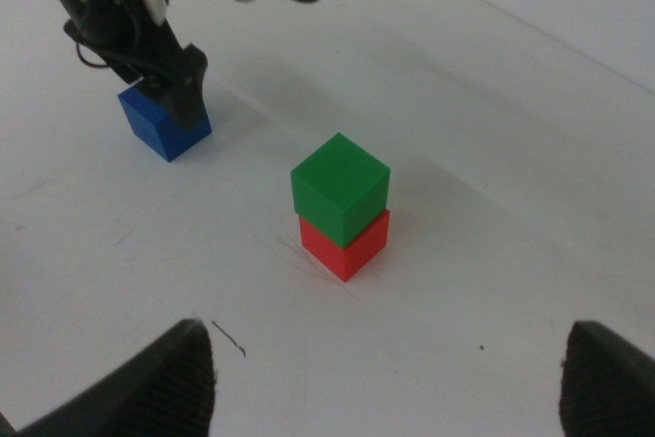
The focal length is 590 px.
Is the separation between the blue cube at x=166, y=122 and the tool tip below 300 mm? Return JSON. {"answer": false}
